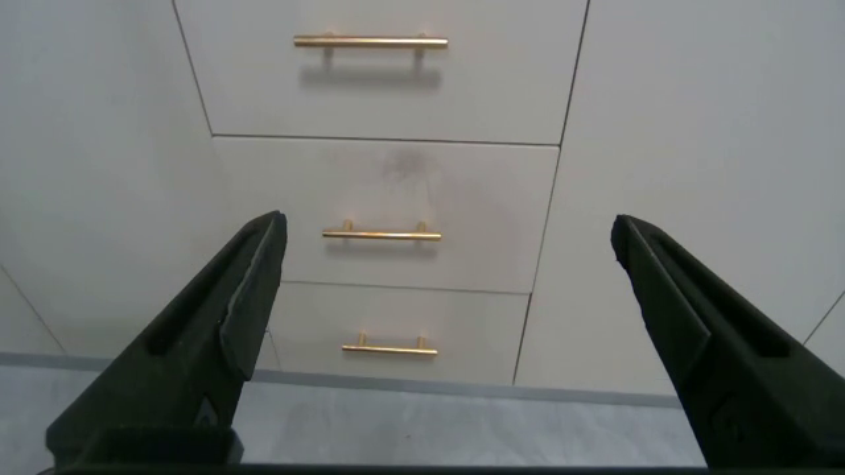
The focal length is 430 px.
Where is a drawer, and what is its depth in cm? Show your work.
Pixel: (479, 91)
Opposite edges: (196, 71), (572, 71)
Size in the image = 572 - 196 = 376 px
Real size ≈ 39.0 cm
Depth = focal length × real size / size in the image = 430 × 39.0 / 376 = 44.6 cm
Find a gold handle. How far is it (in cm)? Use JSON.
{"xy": [362, 347], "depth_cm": 71.5}
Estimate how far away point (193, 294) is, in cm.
8.8
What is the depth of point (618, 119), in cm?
45.3
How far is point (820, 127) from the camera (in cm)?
44.2
